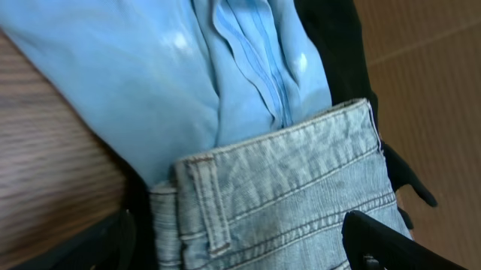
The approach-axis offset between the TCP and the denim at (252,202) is 46 mm.
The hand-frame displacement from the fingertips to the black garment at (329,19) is 87 mm to the right, 75 mm up and 188 mm forward.
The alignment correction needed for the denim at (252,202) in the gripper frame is 9 mm to the right and 29 mm down.
